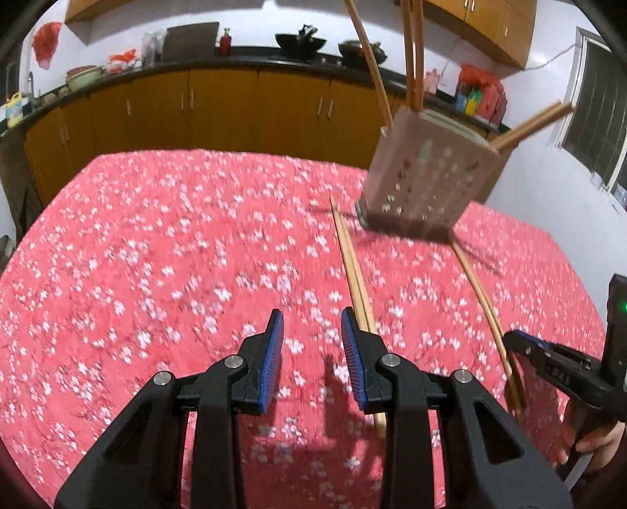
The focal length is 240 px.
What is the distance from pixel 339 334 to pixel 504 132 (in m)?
2.254

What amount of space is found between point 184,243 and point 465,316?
0.290 metres

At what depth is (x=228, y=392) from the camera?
0.209ft

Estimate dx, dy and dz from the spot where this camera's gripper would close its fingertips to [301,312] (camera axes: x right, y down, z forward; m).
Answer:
(-0.008, 0.010, 0.053)

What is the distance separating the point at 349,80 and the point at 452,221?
3.786 ft

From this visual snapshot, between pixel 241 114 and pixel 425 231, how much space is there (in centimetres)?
122.1

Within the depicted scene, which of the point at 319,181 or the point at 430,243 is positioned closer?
the point at 430,243

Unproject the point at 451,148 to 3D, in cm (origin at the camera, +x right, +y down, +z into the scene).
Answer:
(13.6, -10.4, 19.3)

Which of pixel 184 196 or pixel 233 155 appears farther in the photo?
pixel 233 155

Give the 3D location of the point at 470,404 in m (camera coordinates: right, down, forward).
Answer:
(0.048, 0.046, 0.051)

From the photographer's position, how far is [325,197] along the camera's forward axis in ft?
0.987

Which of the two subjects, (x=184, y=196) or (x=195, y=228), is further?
(x=184, y=196)

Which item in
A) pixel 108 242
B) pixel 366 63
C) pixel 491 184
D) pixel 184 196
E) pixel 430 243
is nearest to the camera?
pixel 108 242

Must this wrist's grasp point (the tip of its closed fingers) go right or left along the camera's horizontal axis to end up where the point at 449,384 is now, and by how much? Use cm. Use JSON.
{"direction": "right", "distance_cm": 4.8}

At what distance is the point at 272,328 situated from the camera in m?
0.104

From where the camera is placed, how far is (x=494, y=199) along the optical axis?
1.598 metres

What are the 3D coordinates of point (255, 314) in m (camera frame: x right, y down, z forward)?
(-0.043, 0.045, 0.174)

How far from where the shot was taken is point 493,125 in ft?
4.466

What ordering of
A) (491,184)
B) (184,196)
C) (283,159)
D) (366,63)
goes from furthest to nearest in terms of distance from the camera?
(491,184) > (366,63) > (283,159) > (184,196)

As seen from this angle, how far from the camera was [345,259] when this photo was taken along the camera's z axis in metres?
0.227

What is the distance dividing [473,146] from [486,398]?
23.2cm

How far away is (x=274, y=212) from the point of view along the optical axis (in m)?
0.262

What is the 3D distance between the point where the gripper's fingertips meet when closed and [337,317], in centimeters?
6.1

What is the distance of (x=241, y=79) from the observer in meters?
0.958

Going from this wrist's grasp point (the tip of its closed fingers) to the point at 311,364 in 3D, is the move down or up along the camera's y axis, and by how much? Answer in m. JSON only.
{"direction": "down", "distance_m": 0.042}

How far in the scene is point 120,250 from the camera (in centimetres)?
18.2

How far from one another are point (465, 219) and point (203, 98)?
1.308 m
